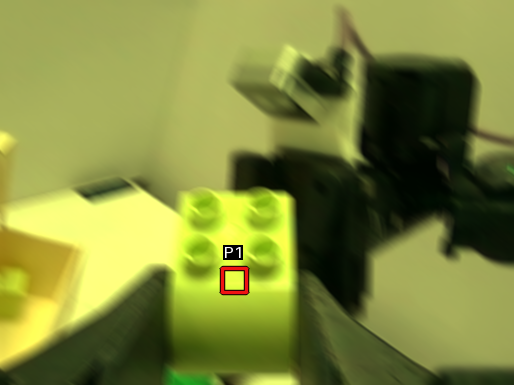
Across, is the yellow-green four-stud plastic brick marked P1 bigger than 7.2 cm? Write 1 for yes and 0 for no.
0

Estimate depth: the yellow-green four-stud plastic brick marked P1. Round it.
The depth is 14 cm.

